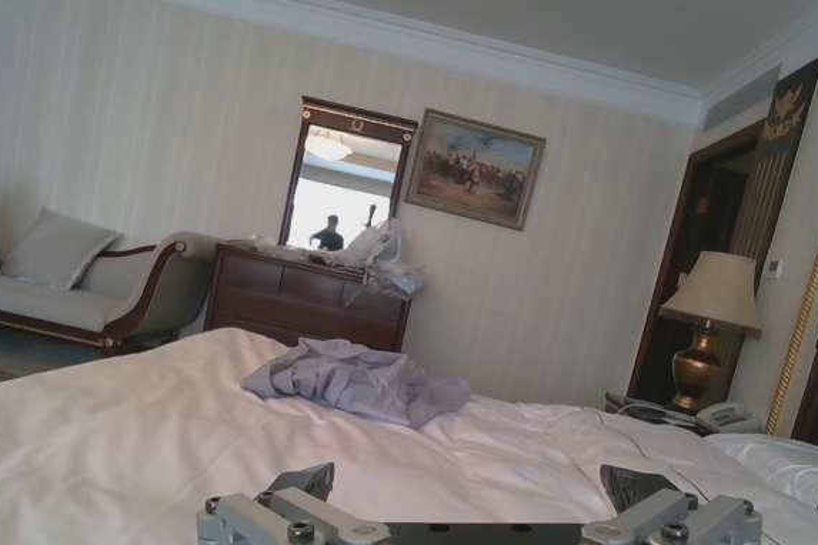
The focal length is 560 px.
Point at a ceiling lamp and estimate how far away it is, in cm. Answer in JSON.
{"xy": [327, 149], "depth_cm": 355.5}
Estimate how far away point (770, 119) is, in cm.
271.6
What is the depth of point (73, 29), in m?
3.477
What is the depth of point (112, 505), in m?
0.590
